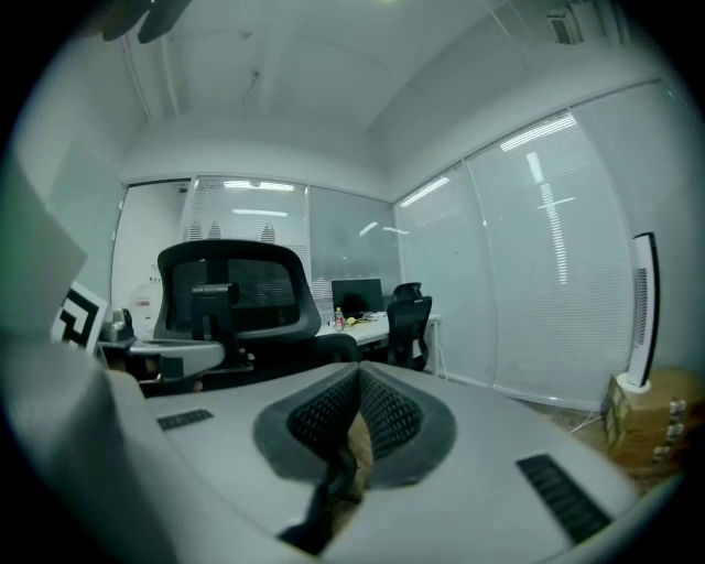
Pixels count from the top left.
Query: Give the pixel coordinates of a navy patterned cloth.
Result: navy patterned cloth not visible
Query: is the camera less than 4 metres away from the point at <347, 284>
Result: yep
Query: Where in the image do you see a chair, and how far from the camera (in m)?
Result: <231, 296>, 0.22 metres
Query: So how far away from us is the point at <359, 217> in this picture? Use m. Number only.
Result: 2.10
